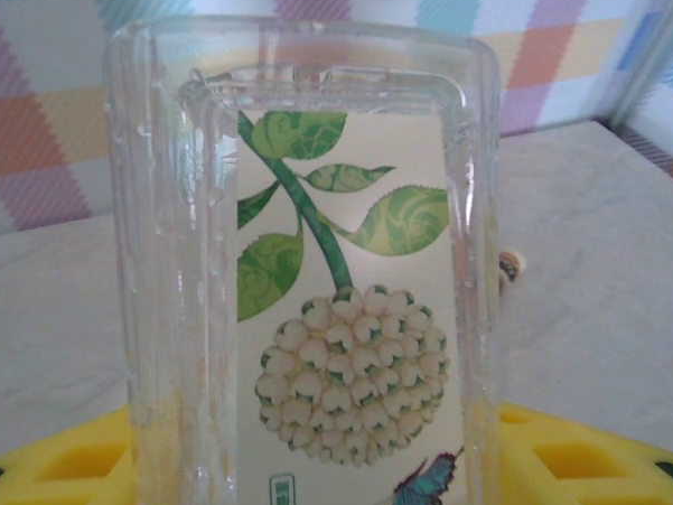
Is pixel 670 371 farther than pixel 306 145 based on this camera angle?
Yes

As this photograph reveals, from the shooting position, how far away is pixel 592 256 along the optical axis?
0.549 meters

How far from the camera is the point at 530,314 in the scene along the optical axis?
0.485 meters

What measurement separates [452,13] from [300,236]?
58.1cm

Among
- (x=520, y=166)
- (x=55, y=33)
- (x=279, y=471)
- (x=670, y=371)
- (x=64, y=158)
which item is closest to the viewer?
(x=279, y=471)

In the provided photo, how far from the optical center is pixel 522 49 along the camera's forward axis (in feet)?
2.056

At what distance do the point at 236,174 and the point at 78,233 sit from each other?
0.554 meters

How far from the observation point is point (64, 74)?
44.0 centimetres

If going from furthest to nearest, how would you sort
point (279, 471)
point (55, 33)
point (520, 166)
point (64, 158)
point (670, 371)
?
1. point (520, 166)
2. point (64, 158)
3. point (670, 371)
4. point (55, 33)
5. point (279, 471)

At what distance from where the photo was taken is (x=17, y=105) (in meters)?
0.444

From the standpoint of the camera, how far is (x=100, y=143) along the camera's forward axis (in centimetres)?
50.3

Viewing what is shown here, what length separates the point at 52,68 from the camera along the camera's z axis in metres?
0.433

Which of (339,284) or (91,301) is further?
(91,301)

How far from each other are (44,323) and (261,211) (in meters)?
0.483

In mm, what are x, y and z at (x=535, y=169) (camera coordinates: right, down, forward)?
(300, -125, 667)

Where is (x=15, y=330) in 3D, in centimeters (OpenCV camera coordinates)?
(-33.2, 8.1, 43.9)

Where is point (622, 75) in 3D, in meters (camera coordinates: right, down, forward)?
(0.472, -0.293, 0.734)

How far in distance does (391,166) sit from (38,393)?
17.90 inches

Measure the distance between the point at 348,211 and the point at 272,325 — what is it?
0.073ft

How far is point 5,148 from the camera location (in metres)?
0.468

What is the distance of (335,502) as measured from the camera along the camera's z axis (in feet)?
0.216

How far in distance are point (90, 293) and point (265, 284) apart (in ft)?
1.586

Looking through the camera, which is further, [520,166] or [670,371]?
[520,166]
